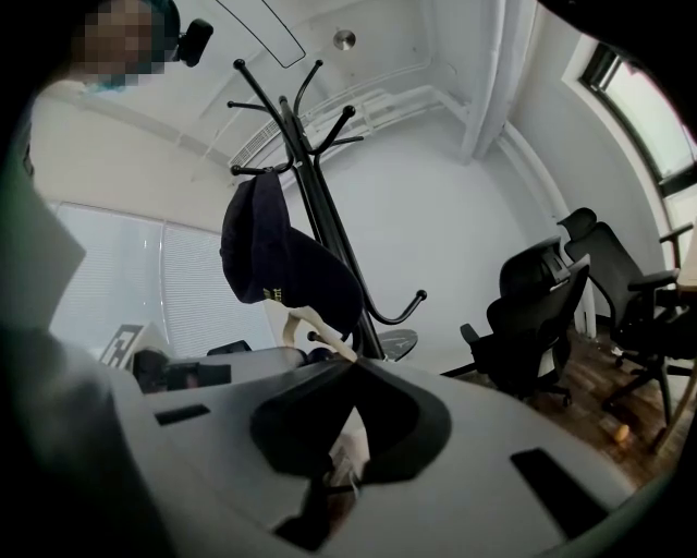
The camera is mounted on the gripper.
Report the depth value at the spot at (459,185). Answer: 1.37 m
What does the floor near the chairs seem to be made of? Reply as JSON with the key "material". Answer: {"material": "wood"}
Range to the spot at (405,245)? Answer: 1.56 m
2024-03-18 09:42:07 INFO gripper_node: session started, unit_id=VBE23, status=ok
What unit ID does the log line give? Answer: VBE23
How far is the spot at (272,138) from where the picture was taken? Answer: 1.29 m
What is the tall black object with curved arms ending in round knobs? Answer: It is a coat rack.
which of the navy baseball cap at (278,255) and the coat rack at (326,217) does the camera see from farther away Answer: the coat rack
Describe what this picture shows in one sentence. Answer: A wide-angle view of a white-walled office room with a dark cap on a black coat rack, black office chairs on the right, and part of a person with a blurred face at the top left.
